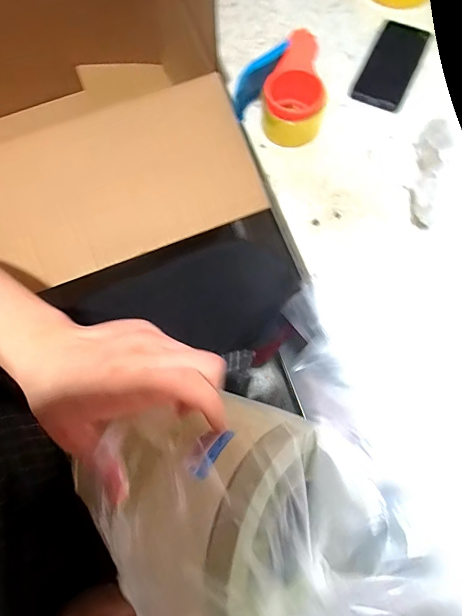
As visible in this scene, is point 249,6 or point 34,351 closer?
point 34,351

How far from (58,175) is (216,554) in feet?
1.622

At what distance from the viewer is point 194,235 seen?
506 mm

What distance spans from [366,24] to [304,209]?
14.15 inches

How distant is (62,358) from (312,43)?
53.9 cm

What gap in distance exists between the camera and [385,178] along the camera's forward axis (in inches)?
20.06

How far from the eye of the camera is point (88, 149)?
500mm

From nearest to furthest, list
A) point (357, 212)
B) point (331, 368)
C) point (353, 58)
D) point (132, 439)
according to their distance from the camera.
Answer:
point (132, 439) < point (331, 368) < point (357, 212) < point (353, 58)

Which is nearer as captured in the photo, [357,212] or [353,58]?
[357,212]

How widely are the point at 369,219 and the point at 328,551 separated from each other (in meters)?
0.402

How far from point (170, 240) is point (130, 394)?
317 mm

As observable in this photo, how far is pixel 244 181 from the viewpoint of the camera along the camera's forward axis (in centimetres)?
51.4

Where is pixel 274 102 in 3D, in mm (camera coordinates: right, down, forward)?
(60, -279, 498)

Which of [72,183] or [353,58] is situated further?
[353,58]

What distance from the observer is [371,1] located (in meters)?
0.607

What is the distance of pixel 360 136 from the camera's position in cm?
52.3

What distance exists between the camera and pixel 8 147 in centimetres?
49.9

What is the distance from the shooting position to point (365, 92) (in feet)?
1.828

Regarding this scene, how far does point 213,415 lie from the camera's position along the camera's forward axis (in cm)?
22.8

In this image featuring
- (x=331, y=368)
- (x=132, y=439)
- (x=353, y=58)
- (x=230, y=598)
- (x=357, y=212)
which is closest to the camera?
(x=230, y=598)

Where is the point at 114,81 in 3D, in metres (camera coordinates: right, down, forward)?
(-0.300, -0.582, 0.942)

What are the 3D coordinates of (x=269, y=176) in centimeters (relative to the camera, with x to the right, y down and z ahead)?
(5.4, -18.6, 52.1)

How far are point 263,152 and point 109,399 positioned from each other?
43.4cm
